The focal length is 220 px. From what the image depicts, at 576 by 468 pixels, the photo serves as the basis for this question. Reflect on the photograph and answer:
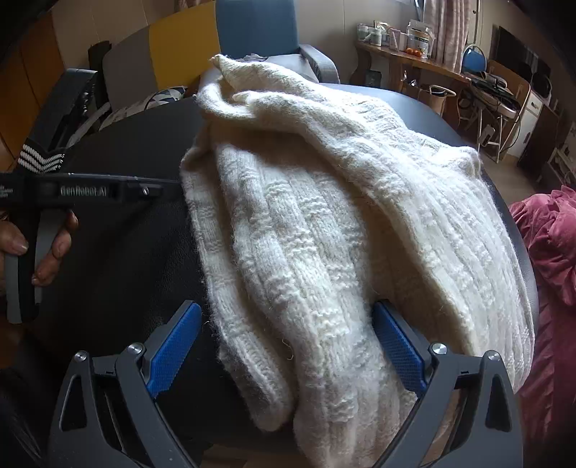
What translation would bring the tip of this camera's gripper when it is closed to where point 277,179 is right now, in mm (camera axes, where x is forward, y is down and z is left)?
(7, -75, 5)

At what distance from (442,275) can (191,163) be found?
24.3 centimetres

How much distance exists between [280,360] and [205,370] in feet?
0.21

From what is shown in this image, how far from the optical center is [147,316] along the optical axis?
0.14m

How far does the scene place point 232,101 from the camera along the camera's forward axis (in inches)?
9.24

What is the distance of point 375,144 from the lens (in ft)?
0.41

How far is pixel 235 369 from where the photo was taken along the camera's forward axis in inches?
3.80

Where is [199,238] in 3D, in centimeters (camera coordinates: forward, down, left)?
(16.5, -0.1, 6.6)

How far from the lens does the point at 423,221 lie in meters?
0.10

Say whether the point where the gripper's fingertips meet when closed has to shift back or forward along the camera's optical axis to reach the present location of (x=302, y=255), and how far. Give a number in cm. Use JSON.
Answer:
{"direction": "back", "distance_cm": 2.8}

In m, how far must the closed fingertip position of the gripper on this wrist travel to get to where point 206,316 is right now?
0.06

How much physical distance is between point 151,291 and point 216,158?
12.6 centimetres

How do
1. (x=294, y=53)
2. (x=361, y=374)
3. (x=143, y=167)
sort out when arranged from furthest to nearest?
(x=294, y=53) → (x=143, y=167) → (x=361, y=374)

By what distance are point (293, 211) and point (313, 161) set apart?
0.04m

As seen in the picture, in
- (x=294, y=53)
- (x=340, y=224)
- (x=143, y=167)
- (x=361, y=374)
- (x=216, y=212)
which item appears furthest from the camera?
(x=294, y=53)

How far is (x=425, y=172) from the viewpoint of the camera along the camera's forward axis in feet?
0.42

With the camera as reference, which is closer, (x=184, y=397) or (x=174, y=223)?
(x=184, y=397)

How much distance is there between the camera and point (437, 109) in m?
0.77

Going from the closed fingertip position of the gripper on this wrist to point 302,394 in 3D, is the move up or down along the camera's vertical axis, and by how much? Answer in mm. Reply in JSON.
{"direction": "down", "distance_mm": 30}

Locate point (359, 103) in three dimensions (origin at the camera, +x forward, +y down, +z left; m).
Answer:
(0.199, -0.150, -0.083)

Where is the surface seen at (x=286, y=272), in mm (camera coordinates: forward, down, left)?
(98, 14, -1)

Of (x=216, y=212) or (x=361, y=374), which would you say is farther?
(x=216, y=212)

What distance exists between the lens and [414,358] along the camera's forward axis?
62 millimetres

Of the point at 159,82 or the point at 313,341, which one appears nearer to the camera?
the point at 313,341

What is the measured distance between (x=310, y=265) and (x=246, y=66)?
30.9cm

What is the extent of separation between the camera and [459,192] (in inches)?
4.70

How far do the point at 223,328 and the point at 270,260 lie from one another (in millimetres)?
45
